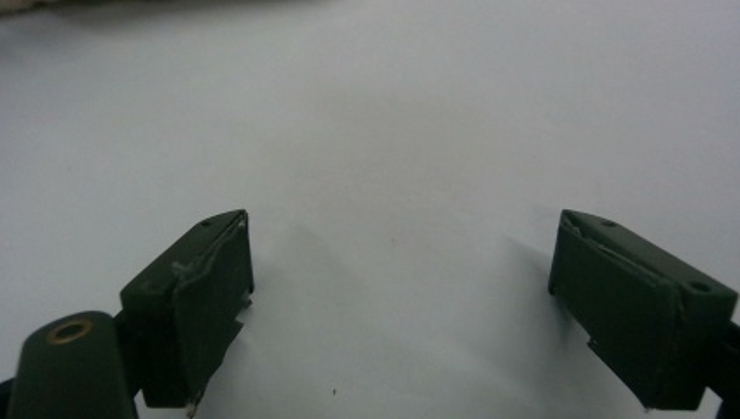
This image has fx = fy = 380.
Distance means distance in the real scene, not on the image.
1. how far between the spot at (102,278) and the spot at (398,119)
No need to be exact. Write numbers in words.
ten centimetres
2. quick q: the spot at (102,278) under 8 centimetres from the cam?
no
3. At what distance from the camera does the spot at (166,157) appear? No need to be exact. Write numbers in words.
twelve centimetres
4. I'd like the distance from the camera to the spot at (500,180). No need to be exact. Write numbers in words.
twelve centimetres
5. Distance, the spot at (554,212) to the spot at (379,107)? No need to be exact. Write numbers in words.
seven centimetres
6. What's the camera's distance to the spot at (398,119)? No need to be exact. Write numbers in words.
thirteen centimetres
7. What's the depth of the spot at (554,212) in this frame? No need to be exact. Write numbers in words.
twelve centimetres
